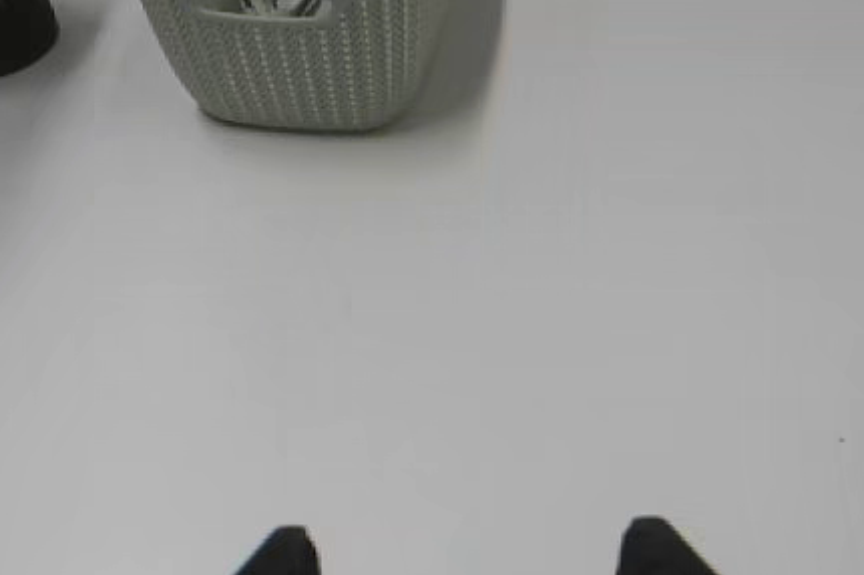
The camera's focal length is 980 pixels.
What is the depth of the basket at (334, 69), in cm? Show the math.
True size ≈ 13.8 cm
Edges: (159, 39), (435, 39)
Apparent size = 435 − 159 = 276 px
Distance = focal length × true size / apparent size = 980 × 13.8 / 276 = 49.0 cm
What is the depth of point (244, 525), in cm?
37.9
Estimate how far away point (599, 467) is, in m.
0.39
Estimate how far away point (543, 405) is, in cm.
41.2
